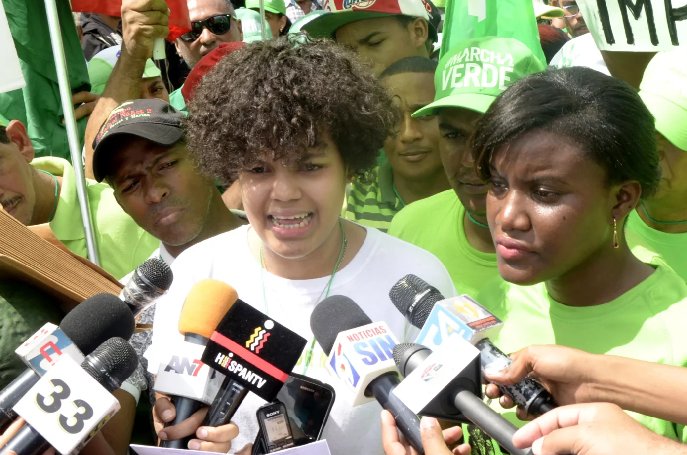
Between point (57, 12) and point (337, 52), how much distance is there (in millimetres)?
1930

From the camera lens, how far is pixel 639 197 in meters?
2.60

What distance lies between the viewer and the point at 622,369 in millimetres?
2155

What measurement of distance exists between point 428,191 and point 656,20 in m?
1.20

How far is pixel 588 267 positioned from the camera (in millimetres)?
2483

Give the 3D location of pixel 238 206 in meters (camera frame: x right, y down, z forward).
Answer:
(-0.41, -0.08, 3.69)

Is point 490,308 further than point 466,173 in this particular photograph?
No

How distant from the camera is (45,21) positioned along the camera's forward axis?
5.09 meters

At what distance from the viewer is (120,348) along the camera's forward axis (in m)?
2.06

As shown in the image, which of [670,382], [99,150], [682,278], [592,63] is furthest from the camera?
[592,63]

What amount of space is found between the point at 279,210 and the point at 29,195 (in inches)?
72.9

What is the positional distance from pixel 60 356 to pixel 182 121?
5.63 feet

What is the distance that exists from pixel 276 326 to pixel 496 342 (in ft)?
2.78

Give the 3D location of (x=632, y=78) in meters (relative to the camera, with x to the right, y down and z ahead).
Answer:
(1.34, -0.69, 4.28)

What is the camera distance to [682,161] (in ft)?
11.2

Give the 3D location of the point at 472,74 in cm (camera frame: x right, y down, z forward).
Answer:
(50, -59, 361)

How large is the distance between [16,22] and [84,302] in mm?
2963

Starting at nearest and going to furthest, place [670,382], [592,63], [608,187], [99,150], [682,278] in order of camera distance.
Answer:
[670,382], [608,187], [682,278], [99,150], [592,63]

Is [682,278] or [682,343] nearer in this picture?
[682,343]

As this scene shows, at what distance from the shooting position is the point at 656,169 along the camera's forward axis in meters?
2.62

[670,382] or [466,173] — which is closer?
[670,382]

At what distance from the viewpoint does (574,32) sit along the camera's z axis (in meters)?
8.54

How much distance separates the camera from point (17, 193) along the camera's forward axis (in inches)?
156
